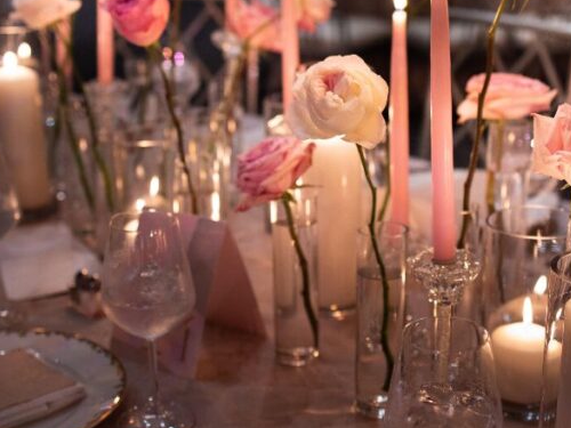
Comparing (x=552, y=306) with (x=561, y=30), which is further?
(x=561, y=30)

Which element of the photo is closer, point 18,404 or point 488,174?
point 18,404

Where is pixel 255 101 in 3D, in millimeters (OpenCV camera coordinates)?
(-70, -263, 2646)

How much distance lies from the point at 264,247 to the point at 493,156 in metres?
0.40

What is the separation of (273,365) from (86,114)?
577mm

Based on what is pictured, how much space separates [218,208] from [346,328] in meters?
0.32

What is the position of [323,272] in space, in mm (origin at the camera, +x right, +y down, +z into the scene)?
(50, 75, 1476)

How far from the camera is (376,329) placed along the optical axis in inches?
47.6

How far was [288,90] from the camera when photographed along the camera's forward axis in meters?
1.47

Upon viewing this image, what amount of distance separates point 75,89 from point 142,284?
133 cm

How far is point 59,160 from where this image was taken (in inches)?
77.8

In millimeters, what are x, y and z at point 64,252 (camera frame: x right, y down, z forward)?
(-335, 59, 1738)

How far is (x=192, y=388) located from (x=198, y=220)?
0.65 feet

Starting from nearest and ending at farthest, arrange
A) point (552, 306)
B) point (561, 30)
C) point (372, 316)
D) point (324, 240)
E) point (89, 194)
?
point (552, 306) < point (372, 316) < point (324, 240) < point (89, 194) < point (561, 30)

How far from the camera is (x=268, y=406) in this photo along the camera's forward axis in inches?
49.9

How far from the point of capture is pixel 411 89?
5772 mm

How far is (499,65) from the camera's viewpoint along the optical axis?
2.82 meters

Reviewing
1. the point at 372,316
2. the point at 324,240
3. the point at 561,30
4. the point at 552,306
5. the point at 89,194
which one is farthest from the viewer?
the point at 561,30

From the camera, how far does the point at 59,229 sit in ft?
6.08

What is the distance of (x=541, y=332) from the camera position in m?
1.23

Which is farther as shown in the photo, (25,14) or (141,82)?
(141,82)

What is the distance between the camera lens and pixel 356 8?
5.53 m

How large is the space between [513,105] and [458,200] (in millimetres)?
296
